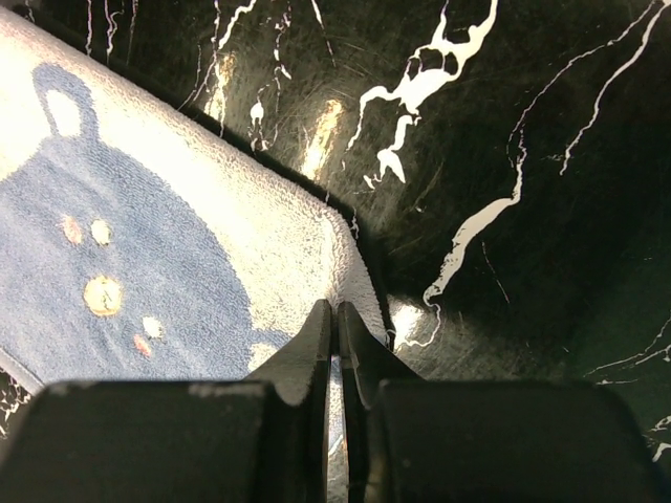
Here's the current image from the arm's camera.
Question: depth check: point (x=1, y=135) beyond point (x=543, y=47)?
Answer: yes

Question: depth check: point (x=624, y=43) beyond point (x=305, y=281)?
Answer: no

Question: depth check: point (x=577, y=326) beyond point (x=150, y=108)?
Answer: no

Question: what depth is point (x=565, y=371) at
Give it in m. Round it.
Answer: approximately 0.14 m

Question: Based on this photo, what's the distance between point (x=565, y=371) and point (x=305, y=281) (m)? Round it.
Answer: approximately 0.10 m

